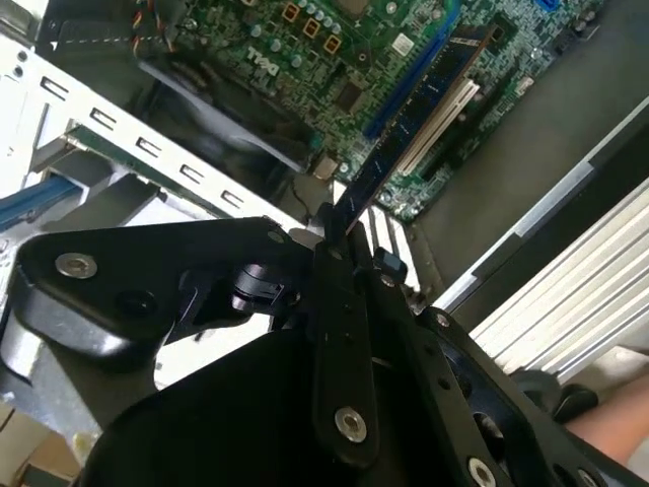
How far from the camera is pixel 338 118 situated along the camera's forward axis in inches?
12.89

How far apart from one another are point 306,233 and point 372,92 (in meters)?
0.222

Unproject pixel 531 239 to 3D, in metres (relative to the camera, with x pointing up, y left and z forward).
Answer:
(0.001, -0.105, 0.200)

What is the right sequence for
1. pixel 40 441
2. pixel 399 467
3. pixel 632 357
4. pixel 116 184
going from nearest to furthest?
pixel 399 467 < pixel 116 184 < pixel 632 357 < pixel 40 441

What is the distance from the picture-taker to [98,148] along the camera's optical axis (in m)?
0.276

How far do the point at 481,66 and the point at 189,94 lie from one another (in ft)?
0.747

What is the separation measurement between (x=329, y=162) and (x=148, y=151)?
0.161m

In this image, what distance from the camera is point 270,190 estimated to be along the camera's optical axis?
0.209m

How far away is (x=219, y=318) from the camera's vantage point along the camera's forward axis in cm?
9.8

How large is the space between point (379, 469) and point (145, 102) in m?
0.193

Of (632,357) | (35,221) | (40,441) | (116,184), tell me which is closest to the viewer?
(35,221)

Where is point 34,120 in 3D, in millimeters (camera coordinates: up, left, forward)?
(73, 172, 237)

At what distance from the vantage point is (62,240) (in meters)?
0.075

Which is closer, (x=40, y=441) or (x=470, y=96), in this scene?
(x=470, y=96)

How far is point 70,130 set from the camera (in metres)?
0.273

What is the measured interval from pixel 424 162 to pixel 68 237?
0.998 ft

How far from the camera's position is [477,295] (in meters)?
0.217

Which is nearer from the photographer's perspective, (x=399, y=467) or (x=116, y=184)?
(x=399, y=467)

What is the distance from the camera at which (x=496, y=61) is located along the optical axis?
0.991 feet

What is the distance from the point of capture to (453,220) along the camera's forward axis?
0.309 meters

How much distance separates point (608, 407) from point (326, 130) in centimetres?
65.1

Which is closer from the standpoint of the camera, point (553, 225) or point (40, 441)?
point (553, 225)

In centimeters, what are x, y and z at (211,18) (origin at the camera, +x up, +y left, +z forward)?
(16.7, 8.4, 29.6)
